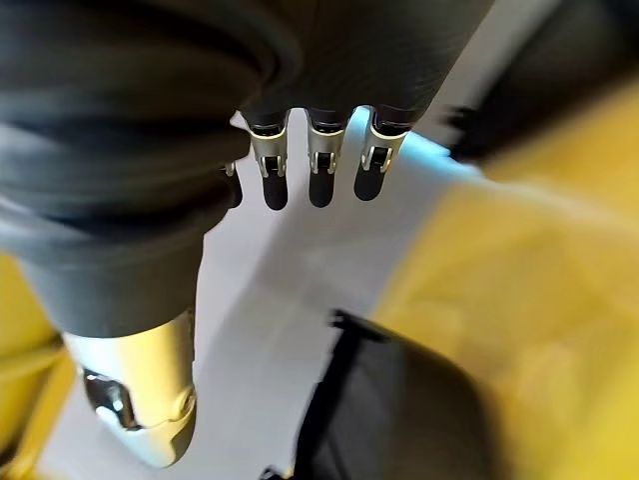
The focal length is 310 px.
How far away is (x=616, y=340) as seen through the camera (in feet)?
0.529

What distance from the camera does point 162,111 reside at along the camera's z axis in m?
0.053

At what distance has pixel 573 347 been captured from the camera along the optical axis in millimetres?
177

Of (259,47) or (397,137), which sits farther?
(397,137)

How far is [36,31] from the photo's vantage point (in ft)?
0.129

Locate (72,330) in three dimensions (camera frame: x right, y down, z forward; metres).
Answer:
(-0.050, 0.016, 0.068)

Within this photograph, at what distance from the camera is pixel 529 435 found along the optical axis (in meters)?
0.167

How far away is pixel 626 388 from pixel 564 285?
0.079m

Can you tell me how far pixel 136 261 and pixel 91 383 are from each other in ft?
0.124

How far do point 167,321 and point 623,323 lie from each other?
220 mm

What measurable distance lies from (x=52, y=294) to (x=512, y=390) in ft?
0.750

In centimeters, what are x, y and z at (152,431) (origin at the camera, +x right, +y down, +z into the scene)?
(-4.2, 4.9, 8.7)

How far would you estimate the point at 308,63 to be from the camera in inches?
3.05

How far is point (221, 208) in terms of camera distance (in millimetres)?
72

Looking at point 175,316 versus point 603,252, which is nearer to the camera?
point 175,316

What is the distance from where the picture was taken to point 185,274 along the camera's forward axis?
7.3 cm

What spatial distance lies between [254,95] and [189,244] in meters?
0.034

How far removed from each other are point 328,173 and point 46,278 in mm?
154

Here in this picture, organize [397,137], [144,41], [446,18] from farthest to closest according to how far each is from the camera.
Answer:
[397,137] > [446,18] > [144,41]

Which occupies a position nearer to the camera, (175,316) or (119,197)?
(119,197)

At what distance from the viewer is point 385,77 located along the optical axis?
0.085m

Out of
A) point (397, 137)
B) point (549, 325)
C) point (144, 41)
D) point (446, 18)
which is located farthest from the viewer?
point (549, 325)

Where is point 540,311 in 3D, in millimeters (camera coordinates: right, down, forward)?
(157, 37, 210)
